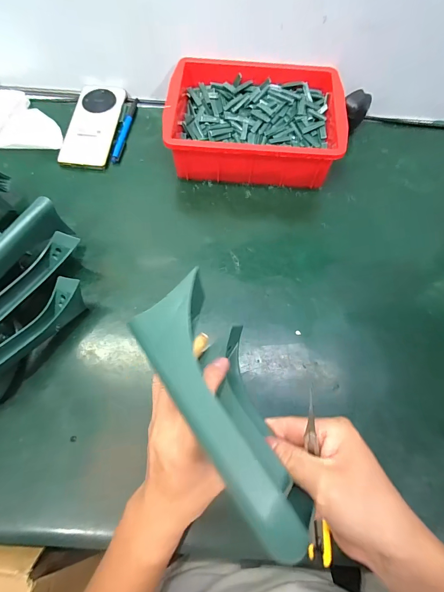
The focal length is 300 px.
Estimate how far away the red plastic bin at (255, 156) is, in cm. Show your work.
Opposite edges: (161, 117), (348, 130)
Actual size parallel to the image plane ≈ 28.7 cm
Size in pixels = √((348 − 161)² + (130 − 117)²) = 187 px
Distance from the camera = focal length × actual size ÷ size in pixels = 300 × 28.7 ÷ 187 = 46.0 cm
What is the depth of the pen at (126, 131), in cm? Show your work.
Opposite edges: (134, 99), (113, 164)
Actual size parallel to the image plane ≈ 11.2 cm
Size in pixels = √((134 − 113)² + (164 − 99)²) = 68 px
Distance from the camera = focal length × actual size ÷ size in pixels = 300 × 11.2 ÷ 68 = 49.4 cm
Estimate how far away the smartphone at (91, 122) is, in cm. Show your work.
Opposite edges: (104, 86), (80, 166)
Actual size parallel to the image plane ≈ 13.7 cm
Size in pixels = √((104 − 80)² + (166 − 86)²) = 84 px
Distance from the camera = focal length × actual size ÷ size in pixels = 300 × 13.7 ÷ 84 = 48.9 cm
